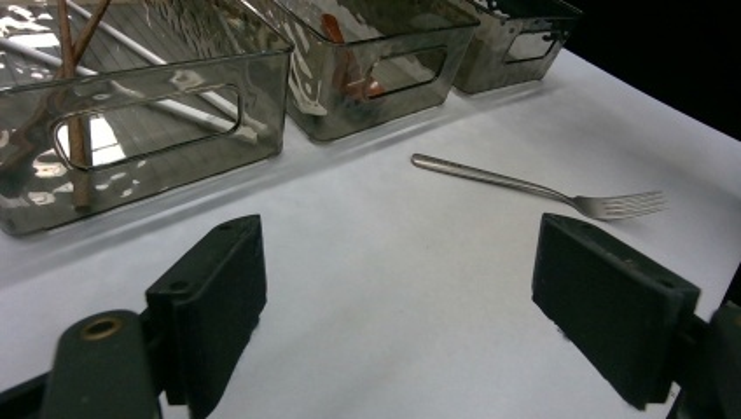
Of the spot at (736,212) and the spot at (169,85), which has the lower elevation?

the spot at (736,212)

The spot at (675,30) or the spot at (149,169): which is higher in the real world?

the spot at (675,30)

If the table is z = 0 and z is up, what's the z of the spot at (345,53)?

7.1 centimetres

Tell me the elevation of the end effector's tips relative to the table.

9.1 centimetres

